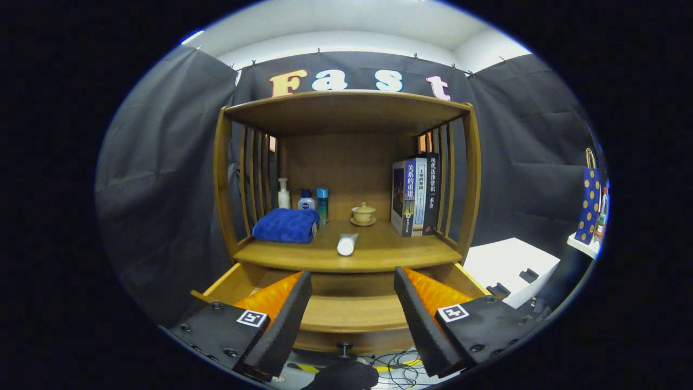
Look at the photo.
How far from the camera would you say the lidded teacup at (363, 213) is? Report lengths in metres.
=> 0.62 m.
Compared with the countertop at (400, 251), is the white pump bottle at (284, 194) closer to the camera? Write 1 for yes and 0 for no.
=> 0
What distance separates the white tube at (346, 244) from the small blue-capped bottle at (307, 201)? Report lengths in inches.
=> 13 in.
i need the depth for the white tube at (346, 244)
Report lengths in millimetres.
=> 407 mm.
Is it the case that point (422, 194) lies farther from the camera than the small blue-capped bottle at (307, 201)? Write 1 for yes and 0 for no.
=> 0
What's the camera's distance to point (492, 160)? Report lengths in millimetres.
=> 1040 mm.
